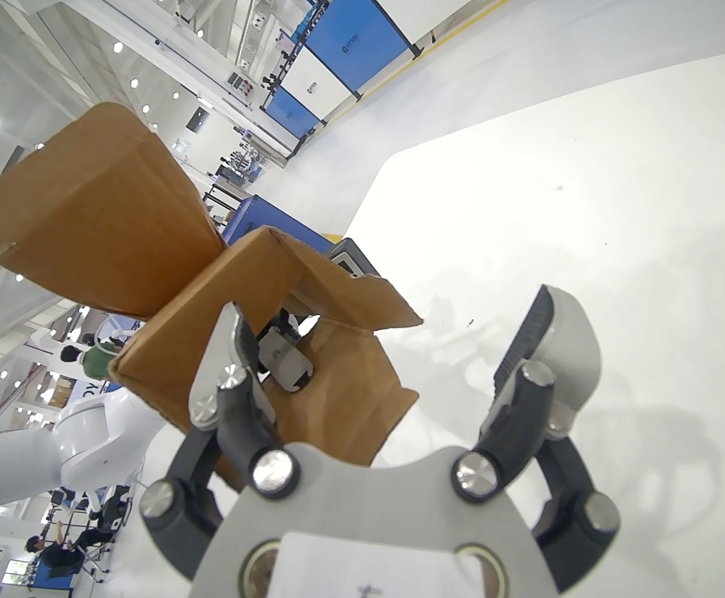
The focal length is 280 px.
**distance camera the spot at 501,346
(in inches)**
12.4

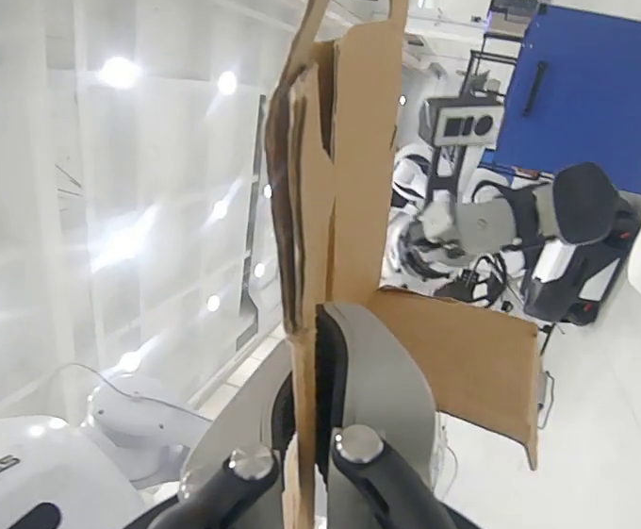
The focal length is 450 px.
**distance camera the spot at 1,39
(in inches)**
152.1

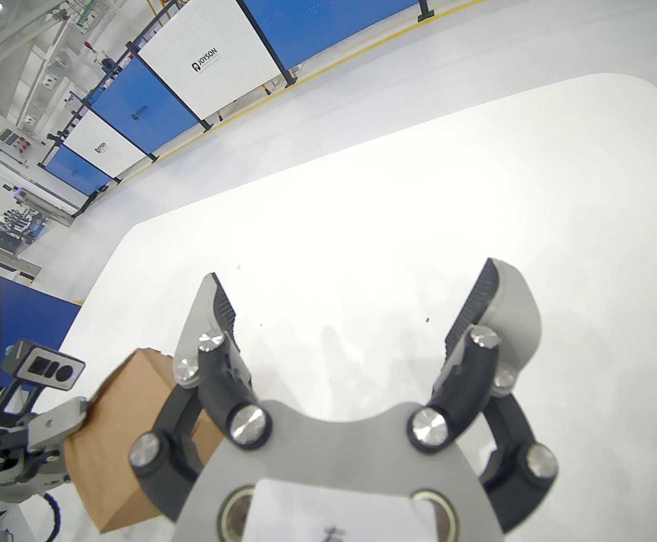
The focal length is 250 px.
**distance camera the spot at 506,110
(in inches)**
10.6

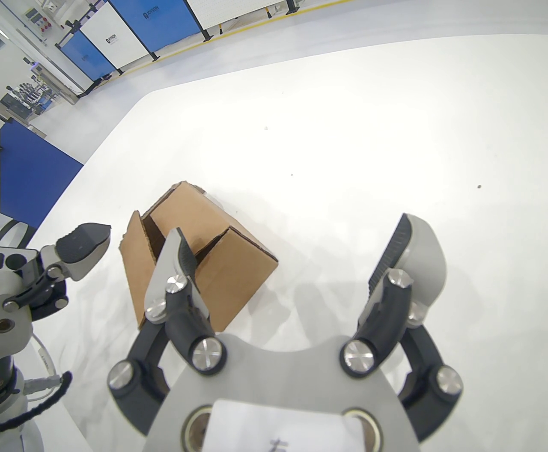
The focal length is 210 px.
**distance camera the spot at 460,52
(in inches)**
9.7

